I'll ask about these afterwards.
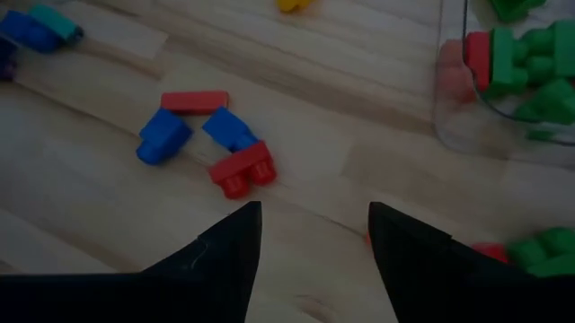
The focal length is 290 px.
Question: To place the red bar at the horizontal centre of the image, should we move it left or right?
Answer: right

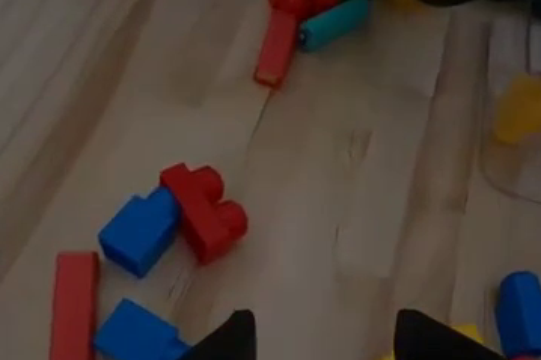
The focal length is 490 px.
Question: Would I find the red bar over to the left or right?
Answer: left

